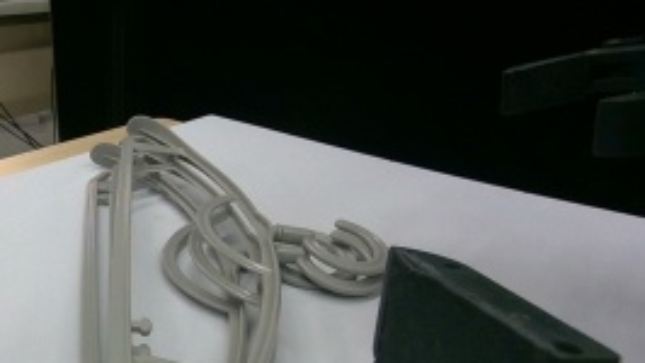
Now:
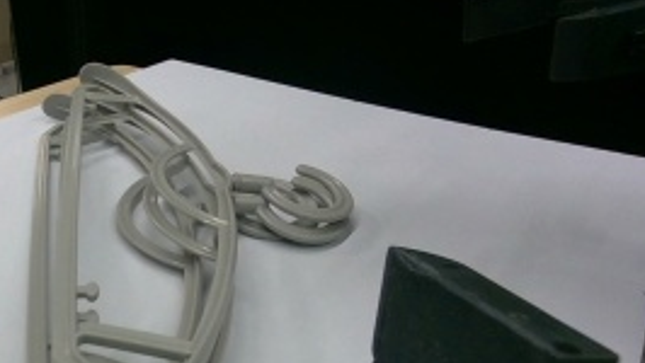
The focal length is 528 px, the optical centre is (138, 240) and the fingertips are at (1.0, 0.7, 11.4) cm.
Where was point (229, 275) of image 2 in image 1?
[274, 317]
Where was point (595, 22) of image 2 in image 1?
[637, 105]
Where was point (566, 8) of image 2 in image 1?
[600, 86]
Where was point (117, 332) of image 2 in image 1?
out of view
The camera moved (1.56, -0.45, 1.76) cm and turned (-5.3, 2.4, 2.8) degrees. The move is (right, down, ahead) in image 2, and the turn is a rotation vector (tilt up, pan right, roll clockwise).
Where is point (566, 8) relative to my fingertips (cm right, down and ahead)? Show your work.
Match in image 1: (600, 86)
Lens distortion: small
Without the rotation = (600, 86) rotated by (5.3, -2.4, -2.8) degrees = (568, 16)
Parallax in y = 16 − 8 = 8 px, too small to triangulate
Depth ≈ 24.8 cm
Right of the camera ≈ 20.3 cm
Down from the camera ≈ -11.0 cm
From the fingertips = (right, down, depth) − fingertips = (20.3, -11.0, 24.8) − (1.0, 0.7, 11.4) = (19.3, -11.7, 13.4) cm
Between the fingers? no
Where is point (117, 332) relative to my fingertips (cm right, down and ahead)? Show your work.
Match in image 1: out of view, so can't triangulate
Depth ≈ 23.6 cm
Right of the camera = (x − centre x) × depth / focal length = (117 − 138) × 23.6 / 528 = -0.9 cm
Down from the camera = (y − centre y) × depth / focal length = (332 − 240) × 23.6 / 528 = 4.1 cm
From the fingertips = (right, down, depth) − fingertips = (-0.9, 4.1, 23.6) − (1.0, 0.7, 11.4) = (-1.9, 3.4, 12.2) cm
Between the fingers? no
